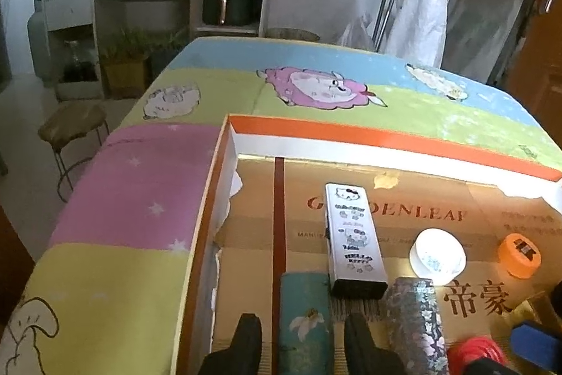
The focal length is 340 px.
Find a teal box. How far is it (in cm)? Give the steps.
Location: (304, 364)
Edge pixels: (277, 366), (333, 366)
Apparent size = 333 - 277 = 56 px
Actual size ≈ 2.2 cm
Depth = focal length × actual size / apparent size = 340 × 2.2 / 56 = 13.4 cm
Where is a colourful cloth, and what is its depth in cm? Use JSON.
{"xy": [127, 208], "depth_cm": 18.0}
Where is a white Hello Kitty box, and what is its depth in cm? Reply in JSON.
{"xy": [354, 236], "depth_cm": 16.9}
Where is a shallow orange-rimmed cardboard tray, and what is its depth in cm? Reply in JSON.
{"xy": [205, 236], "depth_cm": 15.3}
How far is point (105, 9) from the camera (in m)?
1.158
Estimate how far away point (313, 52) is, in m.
0.415
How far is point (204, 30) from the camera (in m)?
1.306
